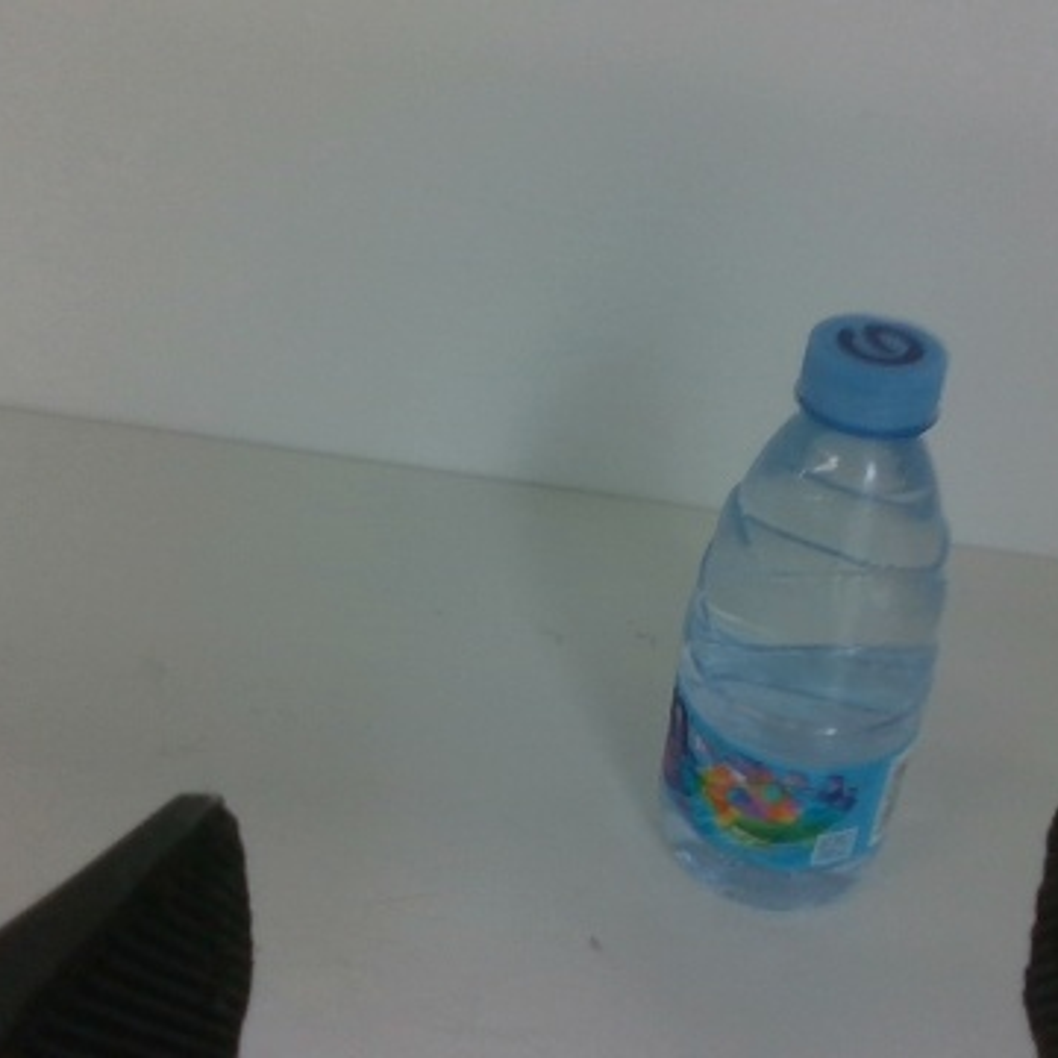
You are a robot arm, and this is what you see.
Prompt: Tell me the distance between the bottle at <818, 603> and the blue cap at <868, 386>. [centimetres]
Response: 5.7 centimeters

Prompt: Measure the width of the blue cap at <868, 386> from the image. [centimetres]
Response: 3.0 centimeters

Prompt: I need the width of the bottle at <818, 603>. [centimetres]
Response: 6.0 centimeters

